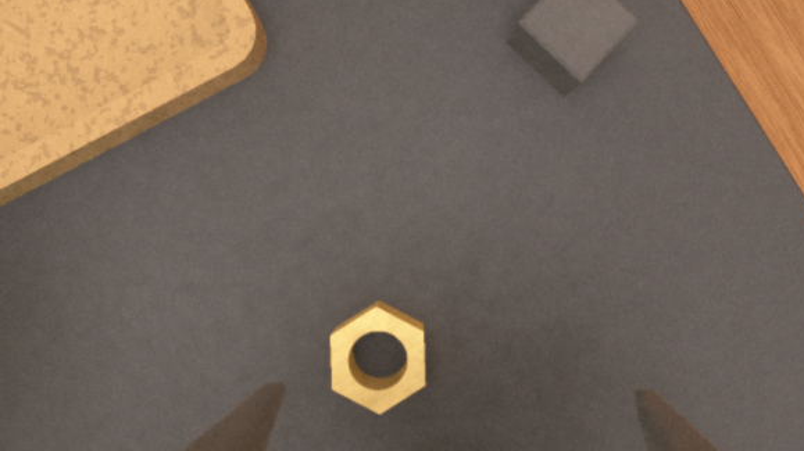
<question>How far does the hand have to reach forward to get level with the nut? Use cm. Round it. Answer in JSON.</question>
<answer>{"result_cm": 3}</answer>
<question>What's the range from the camera to the block? Use cm. Round it. Answer in JSON.</question>
<answer>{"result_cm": 18}</answer>
<question>For alignment with the block, what lateral step should the arm take? Use cm. Round it. Answer in JSON. Count right as positive.</question>
<answer>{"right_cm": 3}</answer>
<question>lateral offset of the tray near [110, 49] from the gripper fingers? Use cm. Round it. Answer in JSON. Positive means right.</question>
<answer>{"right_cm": -10}</answer>
